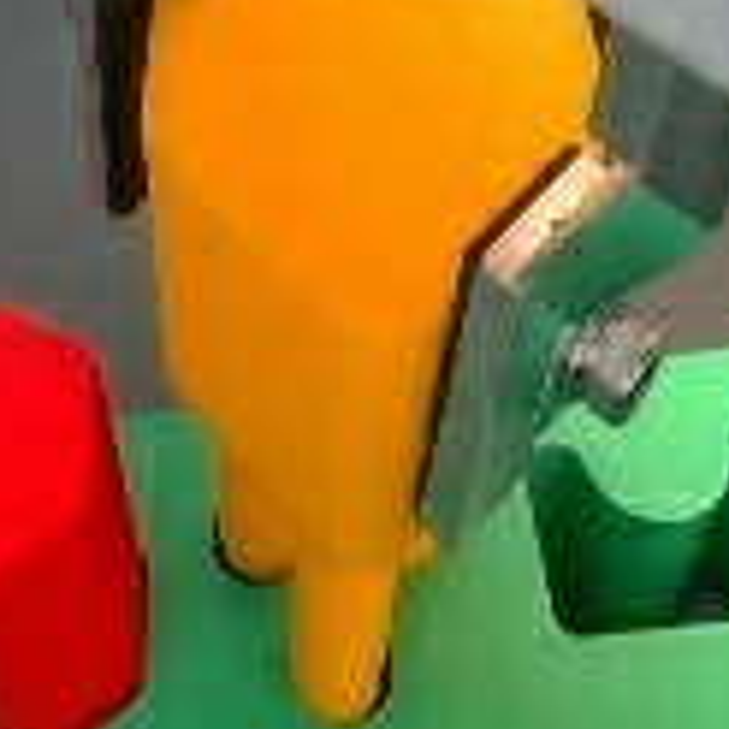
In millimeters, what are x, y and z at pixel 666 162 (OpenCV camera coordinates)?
(29, -14, 98)

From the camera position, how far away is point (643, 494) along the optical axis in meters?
0.219

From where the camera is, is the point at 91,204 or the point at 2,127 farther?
the point at 2,127

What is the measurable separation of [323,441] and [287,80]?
41 millimetres

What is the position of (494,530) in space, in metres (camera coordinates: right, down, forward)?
(0.029, 0.028, 0.212)

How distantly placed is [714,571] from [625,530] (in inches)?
2.21

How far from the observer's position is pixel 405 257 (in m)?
0.124

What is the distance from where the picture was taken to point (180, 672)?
193 millimetres

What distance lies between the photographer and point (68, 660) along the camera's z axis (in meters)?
0.168

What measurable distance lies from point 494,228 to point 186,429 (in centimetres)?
11.9

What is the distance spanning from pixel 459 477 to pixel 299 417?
0.024m

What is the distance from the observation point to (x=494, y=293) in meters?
0.114

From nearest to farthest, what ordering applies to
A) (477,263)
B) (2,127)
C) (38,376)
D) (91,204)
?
1. (477,263)
2. (38,376)
3. (91,204)
4. (2,127)

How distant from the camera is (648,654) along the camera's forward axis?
0.198m

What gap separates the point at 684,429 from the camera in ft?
0.750

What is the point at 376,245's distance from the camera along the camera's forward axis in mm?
125

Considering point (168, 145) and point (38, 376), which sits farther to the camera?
point (38, 376)

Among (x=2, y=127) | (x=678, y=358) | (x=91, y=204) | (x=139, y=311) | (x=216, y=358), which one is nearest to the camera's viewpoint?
(x=216, y=358)

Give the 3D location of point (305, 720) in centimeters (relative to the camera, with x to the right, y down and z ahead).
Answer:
(-1.2, 5.5, 18.8)

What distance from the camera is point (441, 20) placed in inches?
5.97

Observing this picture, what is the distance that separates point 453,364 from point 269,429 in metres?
0.032

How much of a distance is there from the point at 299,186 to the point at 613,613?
0.145m

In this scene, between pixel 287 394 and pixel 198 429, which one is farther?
pixel 198 429
